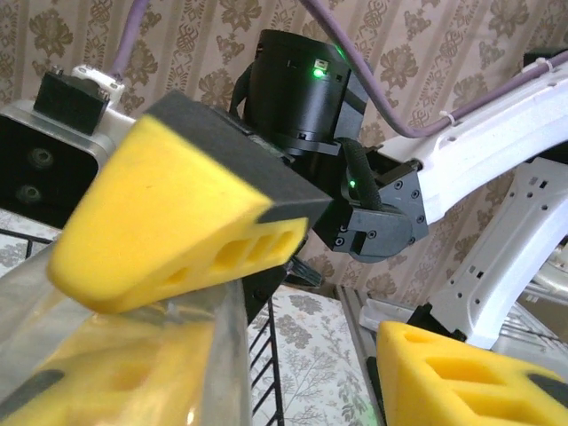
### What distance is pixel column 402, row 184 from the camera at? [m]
0.228 m.

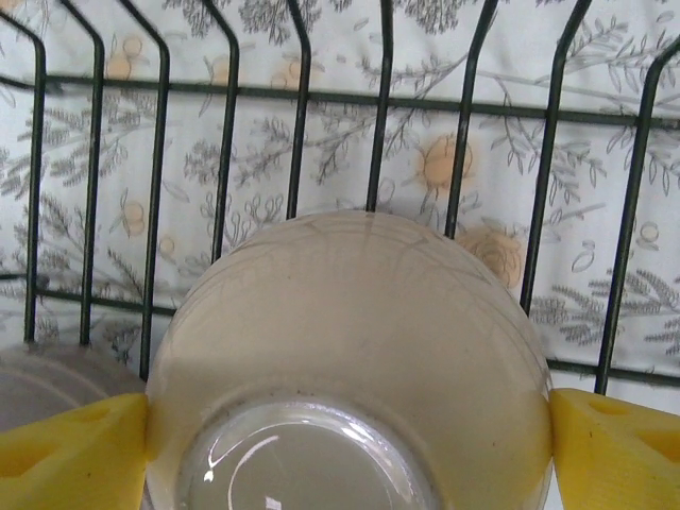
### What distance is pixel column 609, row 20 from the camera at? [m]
0.141 m.

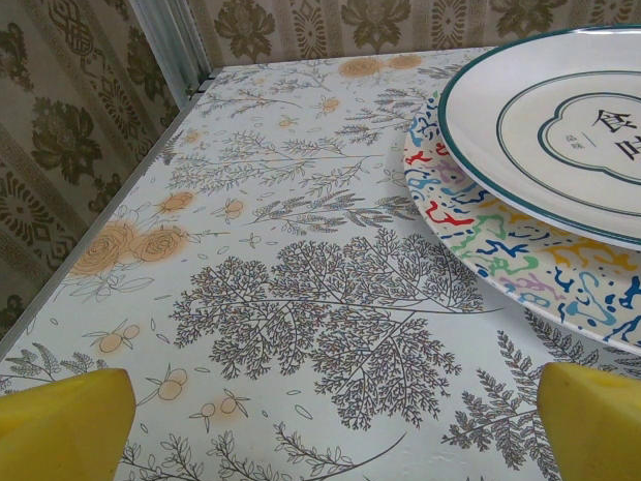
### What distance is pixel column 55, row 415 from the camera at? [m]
0.071 m.

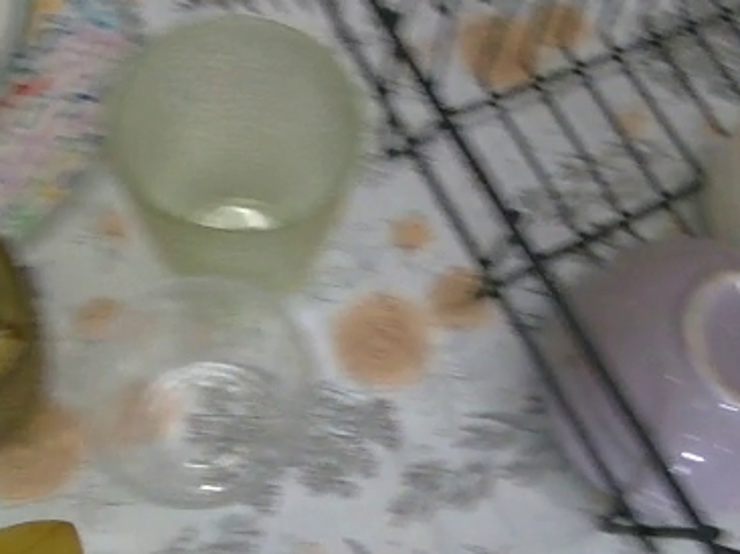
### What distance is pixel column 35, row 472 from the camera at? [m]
0.307 m.

